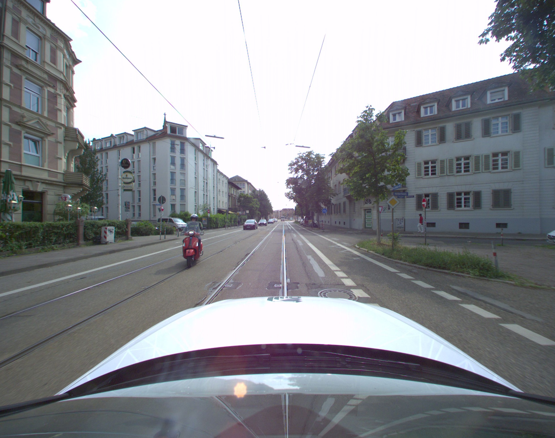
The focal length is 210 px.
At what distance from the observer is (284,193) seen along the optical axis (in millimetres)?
52522

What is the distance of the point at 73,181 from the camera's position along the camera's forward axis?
16.3m

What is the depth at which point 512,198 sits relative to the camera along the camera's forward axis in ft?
59.5

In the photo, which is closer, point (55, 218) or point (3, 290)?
point (3, 290)

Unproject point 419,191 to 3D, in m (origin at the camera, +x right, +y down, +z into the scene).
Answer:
(14.13, -2.63, 21.23)

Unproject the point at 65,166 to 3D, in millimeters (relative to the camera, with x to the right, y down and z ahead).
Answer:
(-17116, -4010, 16434)

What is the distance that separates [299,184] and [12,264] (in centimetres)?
2851

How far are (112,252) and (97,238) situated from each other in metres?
3.21

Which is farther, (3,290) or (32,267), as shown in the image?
(32,267)

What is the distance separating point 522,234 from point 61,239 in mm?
31766

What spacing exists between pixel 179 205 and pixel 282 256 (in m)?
32.8

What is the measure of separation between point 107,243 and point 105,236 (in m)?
0.40

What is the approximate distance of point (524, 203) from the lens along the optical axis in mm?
17768

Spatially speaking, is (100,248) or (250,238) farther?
(250,238)

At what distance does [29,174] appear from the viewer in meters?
13.8

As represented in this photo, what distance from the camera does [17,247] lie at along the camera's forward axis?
868 cm

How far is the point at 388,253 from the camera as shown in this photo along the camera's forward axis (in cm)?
825

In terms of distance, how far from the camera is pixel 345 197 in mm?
28004

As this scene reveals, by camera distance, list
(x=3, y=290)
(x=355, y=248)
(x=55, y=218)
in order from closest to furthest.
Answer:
(x=3, y=290) < (x=355, y=248) < (x=55, y=218)

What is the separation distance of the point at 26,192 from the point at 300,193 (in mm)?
27529

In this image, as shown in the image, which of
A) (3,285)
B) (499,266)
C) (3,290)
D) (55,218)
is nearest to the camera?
(3,290)

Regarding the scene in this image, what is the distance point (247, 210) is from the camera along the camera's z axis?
2685 inches

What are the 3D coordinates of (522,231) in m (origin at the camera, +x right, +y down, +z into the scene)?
(20.65, 1.20, 17.81)
